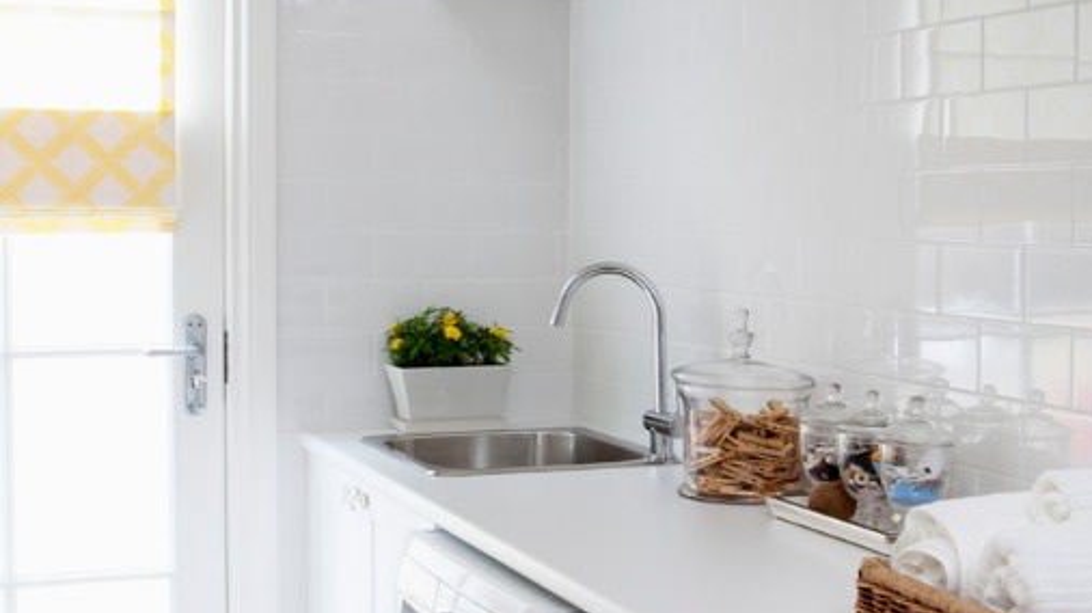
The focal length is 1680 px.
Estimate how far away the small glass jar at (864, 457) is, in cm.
235.5
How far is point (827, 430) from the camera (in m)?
2.447
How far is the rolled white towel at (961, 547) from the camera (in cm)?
170.4
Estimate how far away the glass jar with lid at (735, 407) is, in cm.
259.4
